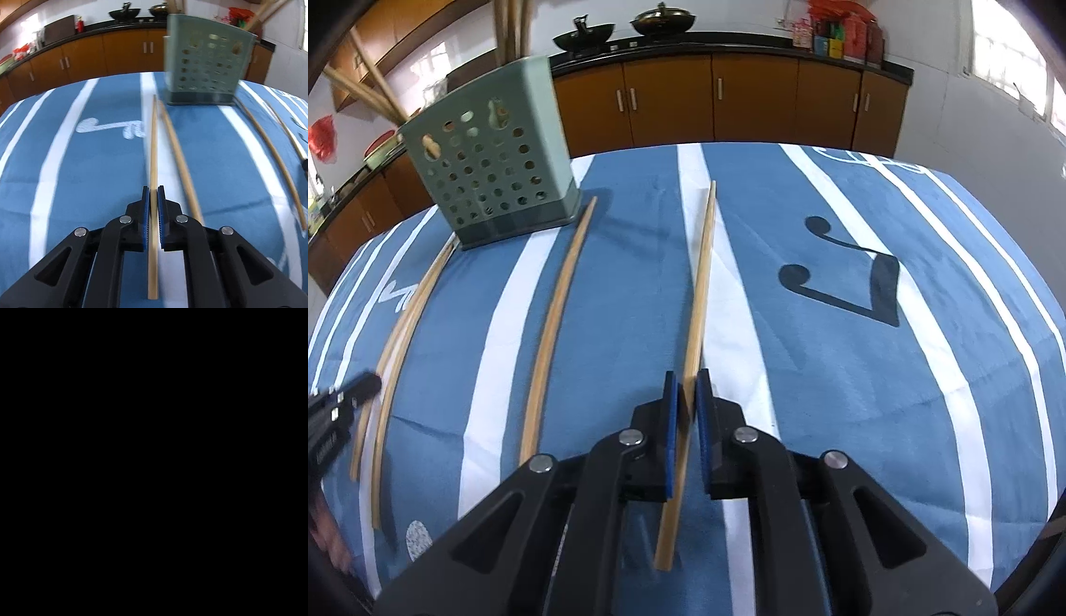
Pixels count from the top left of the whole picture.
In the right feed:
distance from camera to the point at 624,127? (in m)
1.122
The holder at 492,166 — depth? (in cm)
16.8
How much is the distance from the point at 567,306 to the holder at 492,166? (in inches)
5.2
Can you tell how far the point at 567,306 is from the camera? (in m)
0.166
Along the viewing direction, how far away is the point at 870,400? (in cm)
11.8
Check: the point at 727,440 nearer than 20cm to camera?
Yes.
